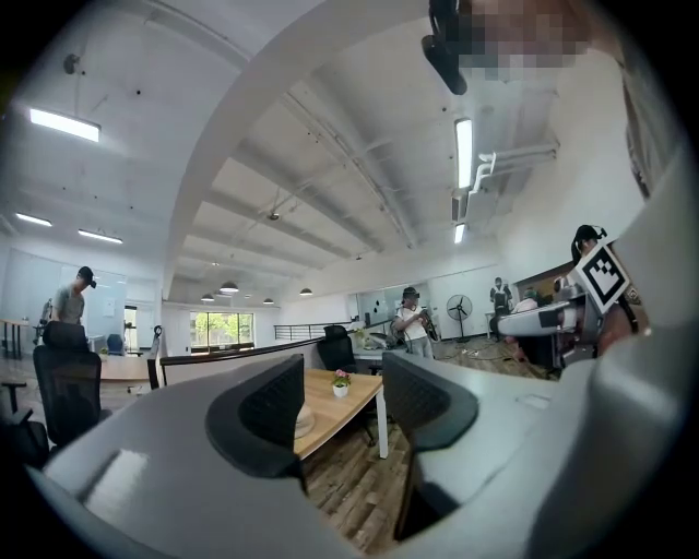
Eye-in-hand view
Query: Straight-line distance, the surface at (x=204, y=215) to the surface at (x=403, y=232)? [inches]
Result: Around 209.2 in, point to point.
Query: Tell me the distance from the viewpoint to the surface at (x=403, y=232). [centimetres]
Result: 454.7 cm, roughly.
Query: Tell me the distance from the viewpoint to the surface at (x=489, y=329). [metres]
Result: Looks like 4.005 m.
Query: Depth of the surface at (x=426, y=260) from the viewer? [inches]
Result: That's 223.3 in.
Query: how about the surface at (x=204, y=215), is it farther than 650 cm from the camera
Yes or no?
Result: No.
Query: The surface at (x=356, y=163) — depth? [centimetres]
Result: About 217.6 cm from the camera.
